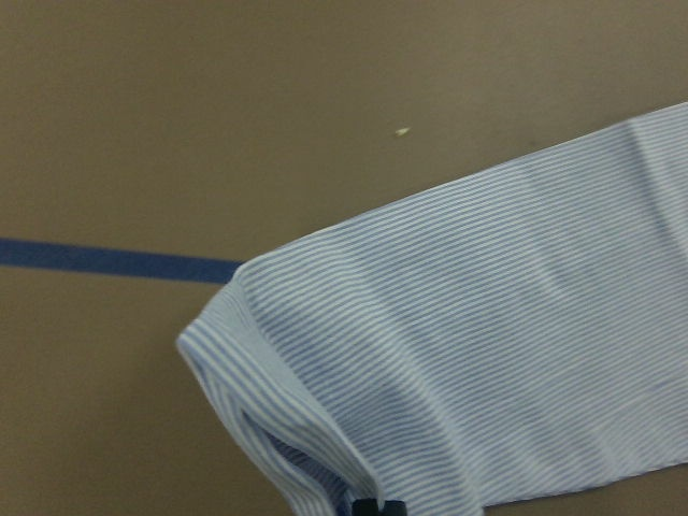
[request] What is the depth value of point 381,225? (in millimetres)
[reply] Its depth is about 229 mm.
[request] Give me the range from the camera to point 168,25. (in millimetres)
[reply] It's 243 mm away.
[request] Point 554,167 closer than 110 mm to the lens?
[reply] No
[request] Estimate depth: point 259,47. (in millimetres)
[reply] The camera is 245 mm from point 259,47.
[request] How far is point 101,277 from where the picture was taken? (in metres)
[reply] It's 0.216 m away.
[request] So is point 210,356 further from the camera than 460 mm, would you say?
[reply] No
